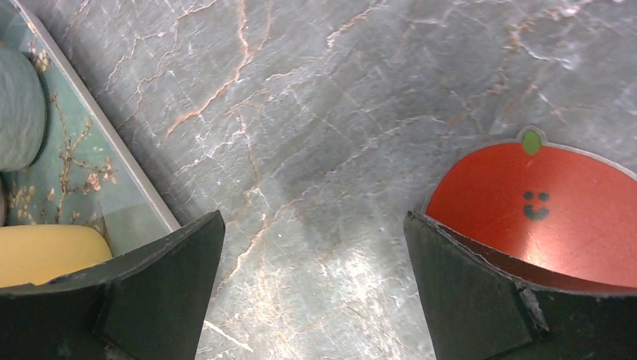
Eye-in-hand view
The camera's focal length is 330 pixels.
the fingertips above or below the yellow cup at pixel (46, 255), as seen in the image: above
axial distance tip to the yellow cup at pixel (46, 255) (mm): 8
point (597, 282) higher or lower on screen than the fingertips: lower
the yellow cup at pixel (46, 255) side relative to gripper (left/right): left
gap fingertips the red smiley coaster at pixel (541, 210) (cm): 9
